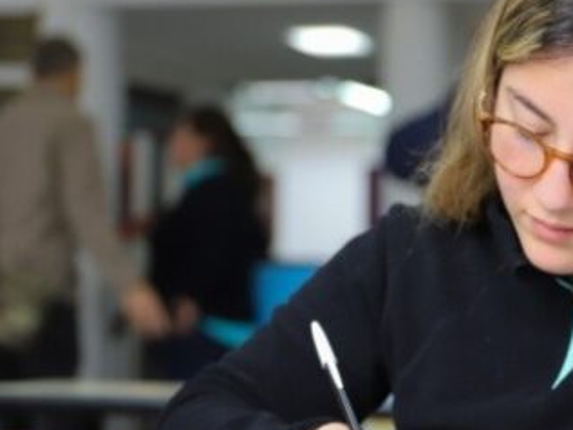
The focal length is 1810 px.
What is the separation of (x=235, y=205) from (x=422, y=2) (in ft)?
6.71

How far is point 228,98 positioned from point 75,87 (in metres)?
8.53

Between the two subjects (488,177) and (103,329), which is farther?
(103,329)

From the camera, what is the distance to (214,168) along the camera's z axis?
643 centimetres

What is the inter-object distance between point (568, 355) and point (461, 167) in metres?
0.23

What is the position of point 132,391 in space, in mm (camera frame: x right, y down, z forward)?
(-368, 423, 4358)

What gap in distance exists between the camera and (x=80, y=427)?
207 inches

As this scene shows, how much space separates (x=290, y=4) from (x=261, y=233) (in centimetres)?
237

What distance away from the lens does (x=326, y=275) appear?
5.87 feet

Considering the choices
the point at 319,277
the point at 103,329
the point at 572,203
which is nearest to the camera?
the point at 572,203

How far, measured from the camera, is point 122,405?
398 cm

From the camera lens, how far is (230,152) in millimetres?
6443

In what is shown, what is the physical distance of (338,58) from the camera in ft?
40.3

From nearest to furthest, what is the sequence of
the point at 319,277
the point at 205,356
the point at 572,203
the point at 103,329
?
the point at 572,203 < the point at 319,277 < the point at 205,356 < the point at 103,329

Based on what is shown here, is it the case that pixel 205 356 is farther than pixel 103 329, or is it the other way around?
pixel 103 329

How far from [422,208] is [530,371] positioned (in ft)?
0.77

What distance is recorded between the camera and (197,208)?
642 cm

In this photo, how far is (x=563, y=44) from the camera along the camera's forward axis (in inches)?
59.6

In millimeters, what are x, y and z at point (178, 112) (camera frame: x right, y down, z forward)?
(-801, -756, 13489)

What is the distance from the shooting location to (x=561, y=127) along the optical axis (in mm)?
1496

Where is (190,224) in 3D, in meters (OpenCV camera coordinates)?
(-0.34, 0.04, 6.43)

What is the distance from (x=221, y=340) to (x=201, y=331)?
0.18 m

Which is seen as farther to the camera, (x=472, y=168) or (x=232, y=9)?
(x=232, y=9)
